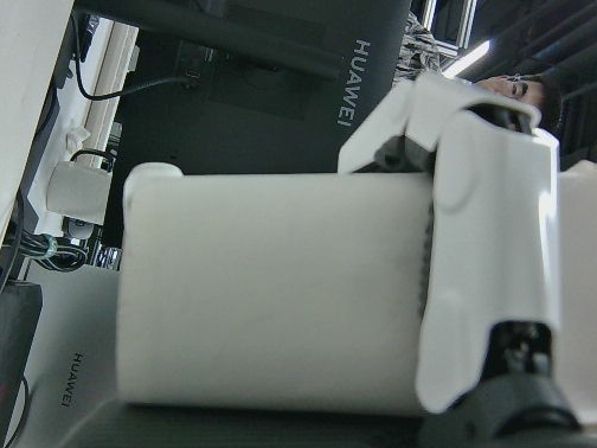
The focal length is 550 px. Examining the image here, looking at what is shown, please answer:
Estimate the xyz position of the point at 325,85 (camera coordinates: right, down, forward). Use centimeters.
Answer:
(3.2, -16.9, 67.4)

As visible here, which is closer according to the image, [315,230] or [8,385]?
[315,230]

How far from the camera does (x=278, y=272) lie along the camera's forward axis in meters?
0.106

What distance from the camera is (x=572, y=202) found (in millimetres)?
111

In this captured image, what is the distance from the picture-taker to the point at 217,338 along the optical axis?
10.6 centimetres

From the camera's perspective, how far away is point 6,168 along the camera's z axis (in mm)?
389

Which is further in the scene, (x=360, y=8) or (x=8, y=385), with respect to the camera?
(x=360, y=8)

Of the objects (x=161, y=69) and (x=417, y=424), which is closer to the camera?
(x=417, y=424)

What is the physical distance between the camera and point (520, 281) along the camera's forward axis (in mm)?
90

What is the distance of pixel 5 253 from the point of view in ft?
1.570

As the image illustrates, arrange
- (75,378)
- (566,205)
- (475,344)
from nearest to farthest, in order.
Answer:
(475,344) → (566,205) → (75,378)

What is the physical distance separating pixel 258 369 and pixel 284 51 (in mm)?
539

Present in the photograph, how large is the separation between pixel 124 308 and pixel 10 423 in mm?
751

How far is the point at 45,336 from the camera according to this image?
745 millimetres

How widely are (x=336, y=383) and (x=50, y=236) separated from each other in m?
0.529

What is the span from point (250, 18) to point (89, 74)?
1.030ft

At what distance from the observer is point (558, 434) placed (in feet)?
0.264

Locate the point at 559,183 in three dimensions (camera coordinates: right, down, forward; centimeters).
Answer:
(5.3, -0.8, 11.4)

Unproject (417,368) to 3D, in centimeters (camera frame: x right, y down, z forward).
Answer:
(2.2, 2.6, 10.1)

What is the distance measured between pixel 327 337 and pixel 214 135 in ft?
1.956

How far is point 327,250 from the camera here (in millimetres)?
107

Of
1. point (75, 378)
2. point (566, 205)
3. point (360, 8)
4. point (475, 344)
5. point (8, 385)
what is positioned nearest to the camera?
point (475, 344)
